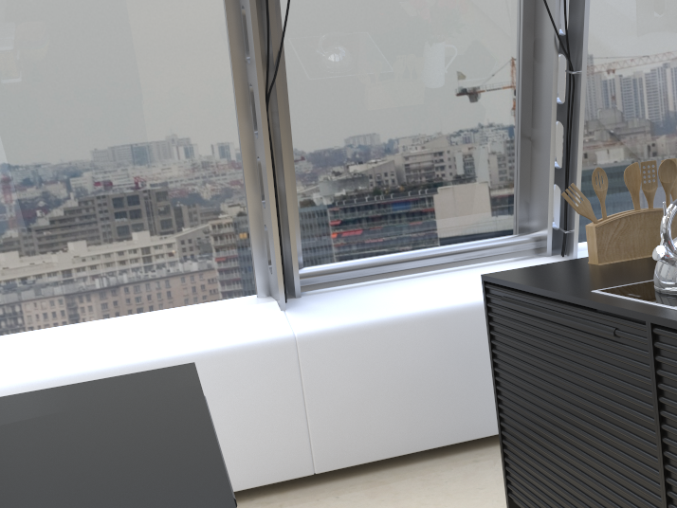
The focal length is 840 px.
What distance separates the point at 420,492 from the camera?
10.4 ft

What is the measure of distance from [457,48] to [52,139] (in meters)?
1.71

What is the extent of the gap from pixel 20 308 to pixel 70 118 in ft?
2.72

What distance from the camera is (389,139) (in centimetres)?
370

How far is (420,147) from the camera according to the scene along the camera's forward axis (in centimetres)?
375

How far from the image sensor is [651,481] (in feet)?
6.17

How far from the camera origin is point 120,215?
3.53 metres

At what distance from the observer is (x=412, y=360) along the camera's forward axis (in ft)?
11.3

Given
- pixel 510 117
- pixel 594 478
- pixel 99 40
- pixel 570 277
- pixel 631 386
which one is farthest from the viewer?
pixel 510 117

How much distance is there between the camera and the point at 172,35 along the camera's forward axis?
131 inches

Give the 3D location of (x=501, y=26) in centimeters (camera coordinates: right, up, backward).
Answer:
(71, 99, -365)

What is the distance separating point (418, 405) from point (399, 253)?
0.71 m

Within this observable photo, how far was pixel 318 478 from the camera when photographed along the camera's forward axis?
3.48 m

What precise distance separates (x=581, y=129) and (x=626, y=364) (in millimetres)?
1864

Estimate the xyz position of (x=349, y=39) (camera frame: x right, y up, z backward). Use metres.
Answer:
(0.05, 0.89, -3.51)

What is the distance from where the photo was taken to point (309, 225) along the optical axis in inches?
148

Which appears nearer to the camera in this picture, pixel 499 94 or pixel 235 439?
pixel 235 439

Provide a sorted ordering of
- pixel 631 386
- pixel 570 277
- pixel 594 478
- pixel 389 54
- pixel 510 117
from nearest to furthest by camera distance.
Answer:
pixel 631 386 → pixel 594 478 → pixel 570 277 → pixel 389 54 → pixel 510 117

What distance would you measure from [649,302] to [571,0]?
6.52 ft

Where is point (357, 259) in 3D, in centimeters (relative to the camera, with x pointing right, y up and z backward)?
(9, -2, -375)

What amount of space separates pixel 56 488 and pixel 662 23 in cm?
353

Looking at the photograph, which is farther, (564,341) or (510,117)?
(510,117)

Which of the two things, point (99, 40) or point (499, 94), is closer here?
point (99, 40)
